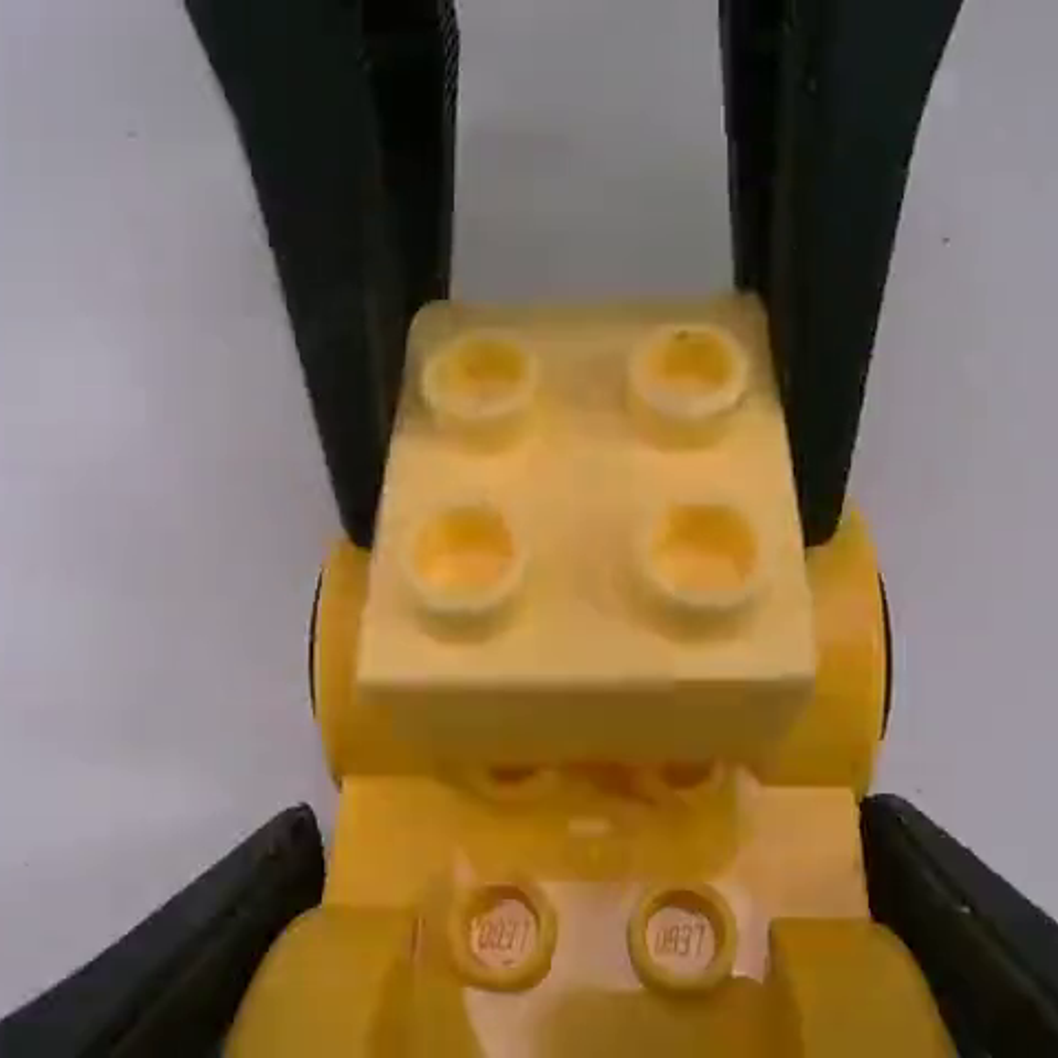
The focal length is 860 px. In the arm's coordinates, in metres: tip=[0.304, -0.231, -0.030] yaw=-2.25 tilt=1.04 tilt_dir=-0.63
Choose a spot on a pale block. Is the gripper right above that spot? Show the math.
Pale block: pixel (585, 516)
Spot straight below the gripper: (592, 849)
Error right in the image ≈ 0.004 m
Error up in the image ≈ 0.015 m
Image right, in the arm's axes = (cos(yaw), sin(yaw)) = (cos(-2.25), sin(-2.25)) = (-0.628, -0.778)
Image up, in the arm's axes = (-sin(yaw), cos(yaw)) = (0.778, -0.628)
Move = error right × image right + error up × image up = 0.004 × (-0.628, -0.778) + 0.015 × (0.778, -0.628) = (0.009, -0.013) m
New position = tip + move = (0.304, -0.231) + (0.009, -0.013) = (0.313, -0.244) m
Distance to move = √(0.009² + (-0.013)²) = 0.016 m
Lined up (within 0.02 m)? 0.016 < 0.02, so yes
